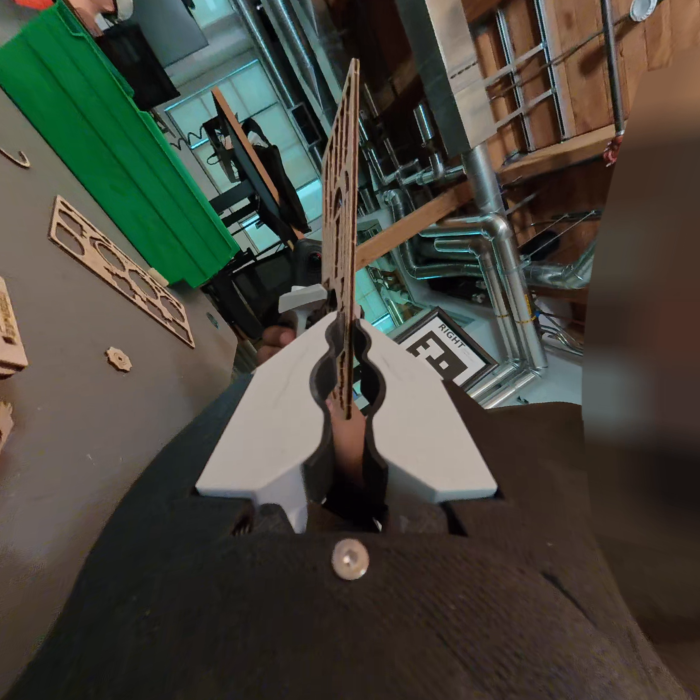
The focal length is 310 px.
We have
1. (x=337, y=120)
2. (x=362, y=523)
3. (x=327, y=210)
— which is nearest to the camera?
(x=337, y=120)

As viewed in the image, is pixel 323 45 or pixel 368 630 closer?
pixel 368 630

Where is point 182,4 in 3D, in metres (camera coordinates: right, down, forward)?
(-2.320, -4.801, 4.316)

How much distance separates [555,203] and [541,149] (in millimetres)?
497

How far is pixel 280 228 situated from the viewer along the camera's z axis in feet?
5.970

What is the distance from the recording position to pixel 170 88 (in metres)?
2.446

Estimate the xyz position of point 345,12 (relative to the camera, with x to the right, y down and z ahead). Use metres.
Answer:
(-0.053, -4.178, 3.813)

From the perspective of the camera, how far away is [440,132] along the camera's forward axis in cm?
254.8

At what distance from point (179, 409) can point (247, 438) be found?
0.751 ft

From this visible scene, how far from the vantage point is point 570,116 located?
243.5 cm

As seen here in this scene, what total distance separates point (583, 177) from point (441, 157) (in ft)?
3.916

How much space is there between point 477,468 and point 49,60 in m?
0.535

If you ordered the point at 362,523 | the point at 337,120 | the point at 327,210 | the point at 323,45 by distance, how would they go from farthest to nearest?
the point at 323,45, the point at 362,523, the point at 327,210, the point at 337,120

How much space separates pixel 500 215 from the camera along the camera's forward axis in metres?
2.461

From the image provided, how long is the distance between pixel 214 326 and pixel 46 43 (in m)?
0.347

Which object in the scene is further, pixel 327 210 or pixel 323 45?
pixel 323 45

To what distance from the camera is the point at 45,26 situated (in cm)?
31.4

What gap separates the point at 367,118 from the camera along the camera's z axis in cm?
412.7

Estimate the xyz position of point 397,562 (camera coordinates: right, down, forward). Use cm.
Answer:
(0.8, 3.4, 5.0)

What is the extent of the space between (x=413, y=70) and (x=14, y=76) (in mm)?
3999

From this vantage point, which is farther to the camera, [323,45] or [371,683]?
[323,45]

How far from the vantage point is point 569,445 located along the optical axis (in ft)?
0.919

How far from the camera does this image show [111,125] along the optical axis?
350 millimetres
